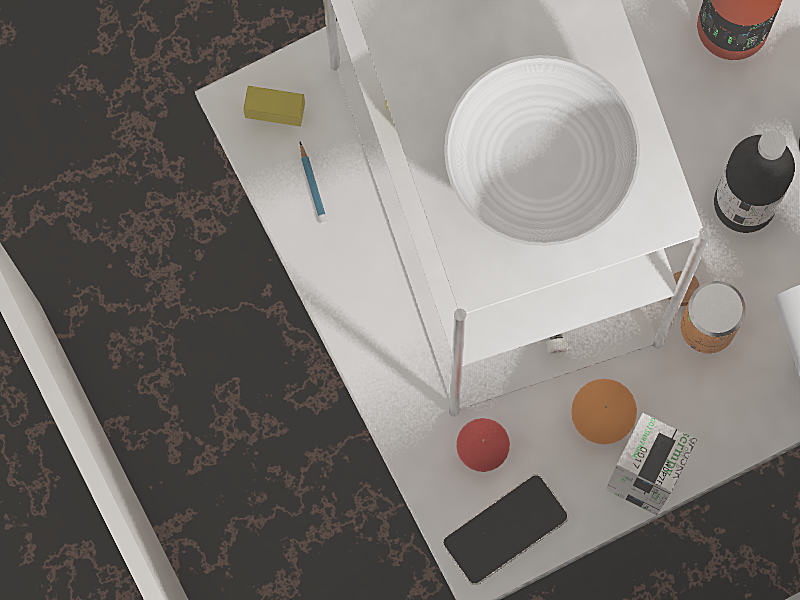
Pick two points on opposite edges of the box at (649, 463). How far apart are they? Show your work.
Physical span ≈ 6.8 cm
Edges: (623, 451), (678, 477)
Span in pixels = √((678 − 623)² + (477 − 451)²) = 61 px
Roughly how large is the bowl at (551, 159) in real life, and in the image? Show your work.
Physical span ≈ 19.1 cm
Edges: (473, 82), (610, 218)
Span in pixels = √((610 − 473)² + (218 − 82)²) = 193 px
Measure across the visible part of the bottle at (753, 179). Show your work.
Physical span ≈ 7.4 cm
Edges: (726, 165), (784, 195)
Span in pixels = √((784 − 726)² + (195 − 165)²) = 65 px
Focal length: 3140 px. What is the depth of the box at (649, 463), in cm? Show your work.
Distance = focal length × physical span ÷ span in pixels = 3140 × 6.8 ÷ 61 = 350.0 cm
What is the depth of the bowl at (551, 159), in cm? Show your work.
Distance = focal length × physical span ÷ span in pixels = 3140 × 19.1 ÷ 193 = 310.7 cm
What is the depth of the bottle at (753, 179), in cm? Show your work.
Distance = focal length × physical span ÷ span in pixels = 3140 × 7.4 ÷ 65 = 357.5 cm
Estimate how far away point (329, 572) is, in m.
4.421
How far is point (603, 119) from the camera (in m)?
3.119
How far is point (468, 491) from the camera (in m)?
3.707
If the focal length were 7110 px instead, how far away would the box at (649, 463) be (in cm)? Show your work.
Distance = focal length × physical span ÷ span in pixels = 7110 × 6.8 ÷ 61 = 792.6 cm
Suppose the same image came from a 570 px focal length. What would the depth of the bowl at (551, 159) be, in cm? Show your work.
Distance = focal length × physical span ÷ span in pixels = 570 × 19.1 ÷ 193 = 56.4 cm
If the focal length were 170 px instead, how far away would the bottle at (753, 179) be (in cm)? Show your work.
Distance = focal length × physical span ÷ span in pixels = 170 × 7.4 ÷ 65 = 19.4 cm
